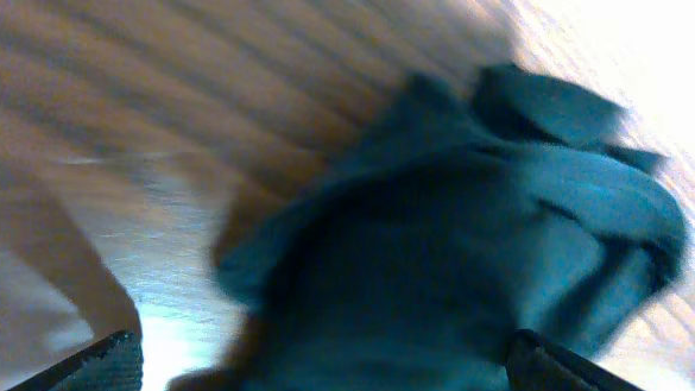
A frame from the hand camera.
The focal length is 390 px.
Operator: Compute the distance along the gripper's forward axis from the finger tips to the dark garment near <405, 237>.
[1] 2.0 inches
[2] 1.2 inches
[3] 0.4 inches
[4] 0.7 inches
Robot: [2]
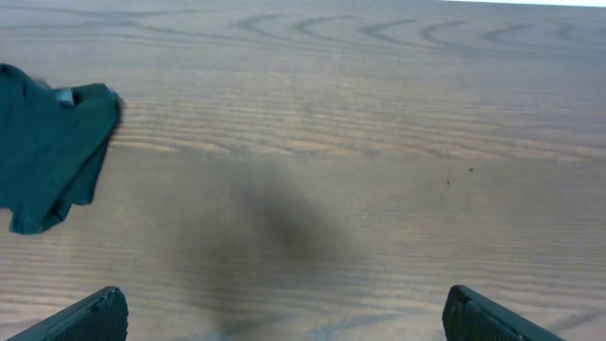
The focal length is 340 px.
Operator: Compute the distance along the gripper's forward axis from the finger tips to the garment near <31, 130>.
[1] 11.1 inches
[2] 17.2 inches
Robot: [1]
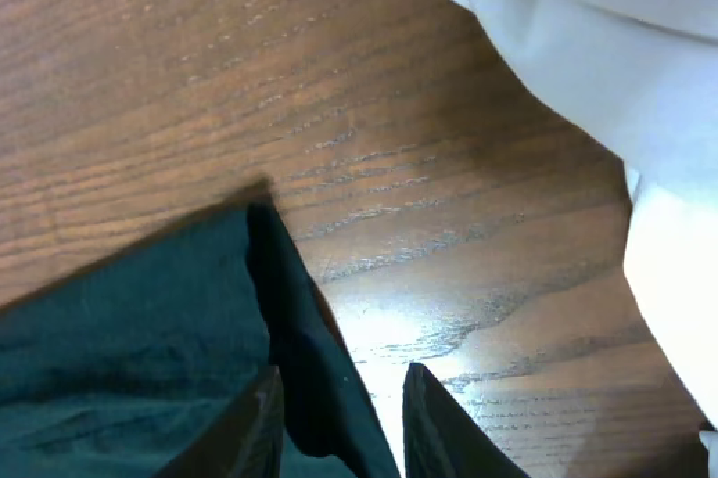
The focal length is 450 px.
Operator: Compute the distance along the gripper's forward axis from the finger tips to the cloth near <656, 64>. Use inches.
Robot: 1.2 inches
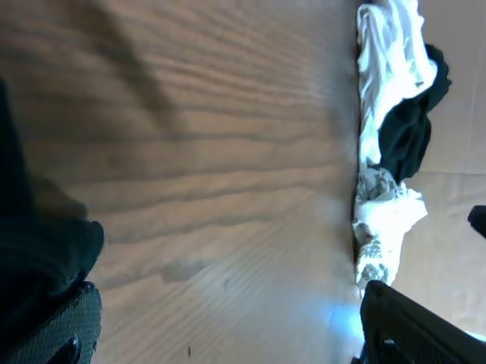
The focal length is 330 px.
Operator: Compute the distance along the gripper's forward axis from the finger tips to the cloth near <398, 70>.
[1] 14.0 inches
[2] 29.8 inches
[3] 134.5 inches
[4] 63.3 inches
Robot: [1]
